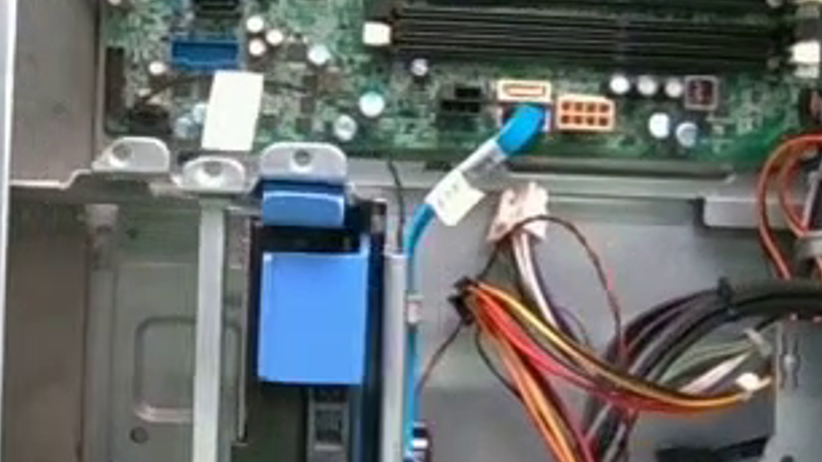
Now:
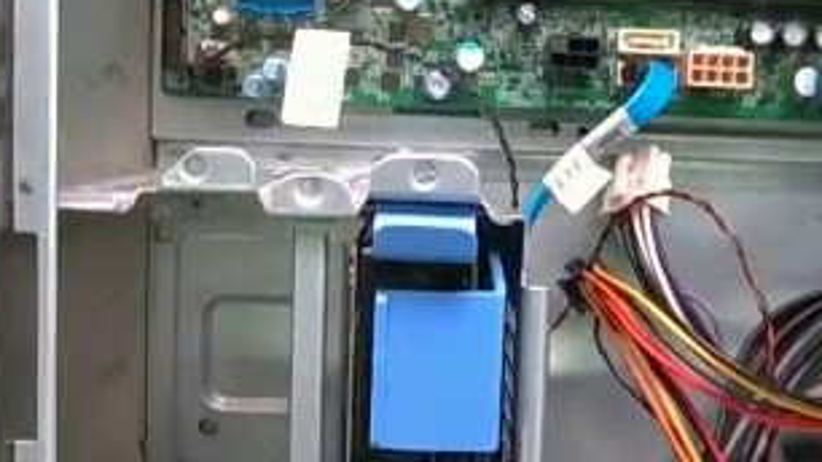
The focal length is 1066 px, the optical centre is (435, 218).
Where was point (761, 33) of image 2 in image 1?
[619, 84]
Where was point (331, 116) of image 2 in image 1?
[245, 141]
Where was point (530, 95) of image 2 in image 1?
[424, 138]
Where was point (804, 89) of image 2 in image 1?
[658, 132]
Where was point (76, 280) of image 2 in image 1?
[24, 282]
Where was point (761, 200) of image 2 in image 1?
[629, 232]
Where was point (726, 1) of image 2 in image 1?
[591, 58]
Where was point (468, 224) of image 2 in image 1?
[338, 198]
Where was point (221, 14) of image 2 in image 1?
[157, 67]
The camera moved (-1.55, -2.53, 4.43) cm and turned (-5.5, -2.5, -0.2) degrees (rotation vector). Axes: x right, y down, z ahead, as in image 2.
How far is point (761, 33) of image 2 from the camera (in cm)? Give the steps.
Match in image 1: (619, 84)
Lens distortion: small
Without the rotation = (619, 84) rotated by (5.5, 2.5, 0.2) degrees = (672, -22)
Parallax in x = 672 − 761 = -89 px
Pixels from centre = 672 − 435 = 237 px
Depth = (focal length × move right − pixels from centre × move ahead) / parallax = (1066 × (-1.55) − 237 × 4.43) / (-89) = (-1652.3 − 1049.91) / (-89) = -2702.21 / (-89) = 30.4 cm
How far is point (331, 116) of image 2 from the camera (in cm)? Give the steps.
Match in image 1: (245, 141)
Lens distortion: small
Without the rotation = (245, 141) rotated by (5.5, 2.5, 0.2) degrees = (291, 37)
Parallax in y = 37 − 116 = -79 px
Pixels from centre = 37 − 218 = -181 px
Depth = (focal length × move down − pixels from centre × move ahead) / parallax = (1066 × (-2.53) − (-181) × 4.43) / (-79) = (-2696.98 − (-801.83)) / (-79) = -1895.15 / (-79) = 24.0 cm
